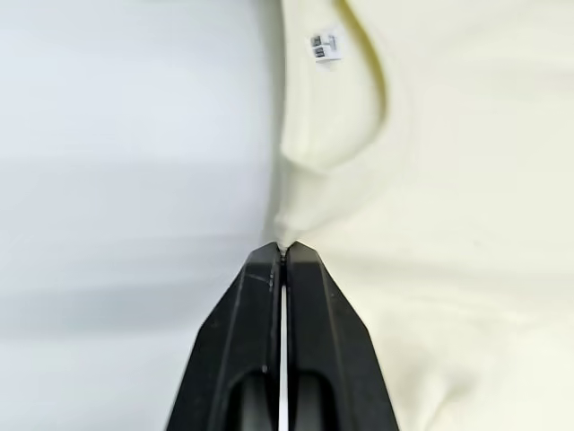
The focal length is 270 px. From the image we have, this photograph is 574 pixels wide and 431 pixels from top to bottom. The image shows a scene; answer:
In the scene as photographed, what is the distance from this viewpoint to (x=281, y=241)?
0.092 meters

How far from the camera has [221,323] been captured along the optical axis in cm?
6.1

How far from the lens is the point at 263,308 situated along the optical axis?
6.2 centimetres

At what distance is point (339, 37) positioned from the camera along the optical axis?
125mm

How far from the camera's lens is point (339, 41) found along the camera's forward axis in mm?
125

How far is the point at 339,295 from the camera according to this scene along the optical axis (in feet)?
0.220

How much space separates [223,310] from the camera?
6.3 cm

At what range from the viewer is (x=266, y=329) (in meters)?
0.059

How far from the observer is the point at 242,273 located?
71 mm
